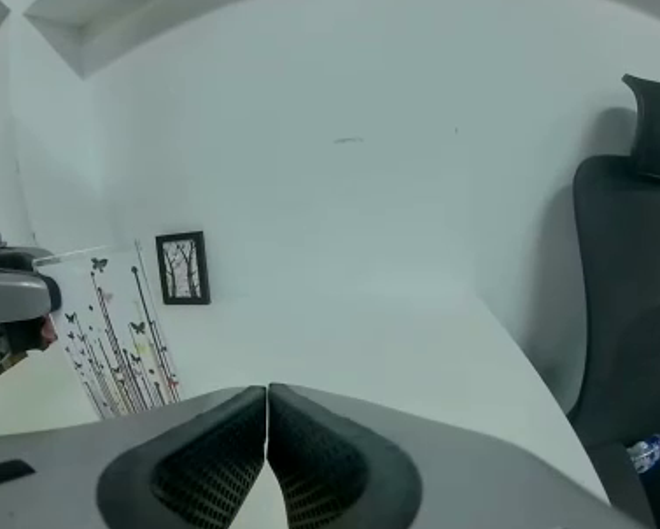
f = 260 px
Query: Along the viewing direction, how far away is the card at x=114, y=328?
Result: It's roughly 11.5 cm from the lens.
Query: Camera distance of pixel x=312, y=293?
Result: Estimated at 50.5 cm.
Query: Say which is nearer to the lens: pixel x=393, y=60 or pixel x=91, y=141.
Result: Pixel x=393, y=60 is the nearer one.
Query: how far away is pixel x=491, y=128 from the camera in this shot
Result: It's roughly 39.4 cm from the lens.
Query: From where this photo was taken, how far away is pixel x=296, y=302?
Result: About 48.8 cm from the camera.
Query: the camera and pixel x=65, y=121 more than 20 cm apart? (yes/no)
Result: yes
